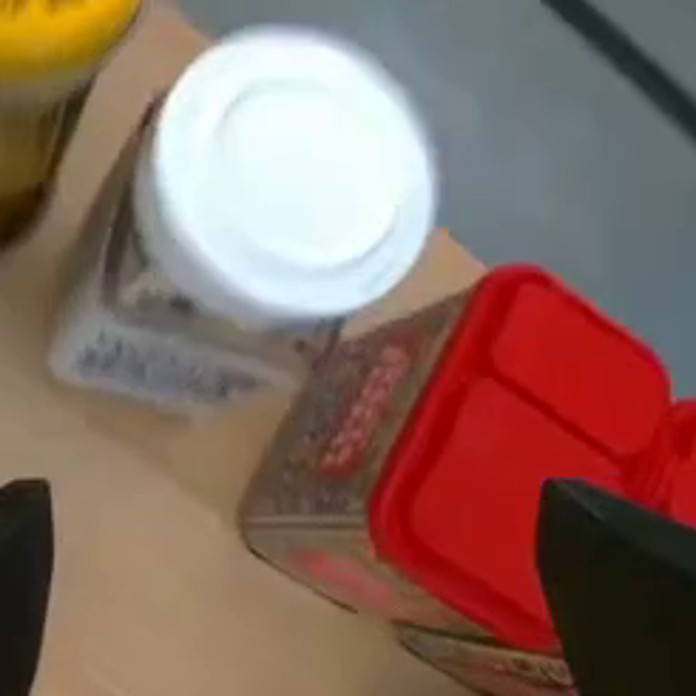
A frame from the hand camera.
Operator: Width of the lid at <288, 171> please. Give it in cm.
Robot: 4.6
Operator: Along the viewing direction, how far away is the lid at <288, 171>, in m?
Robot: 0.138
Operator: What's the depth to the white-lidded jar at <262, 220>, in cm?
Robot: 13.6
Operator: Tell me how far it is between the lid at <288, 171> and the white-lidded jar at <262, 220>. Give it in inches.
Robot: 0.3
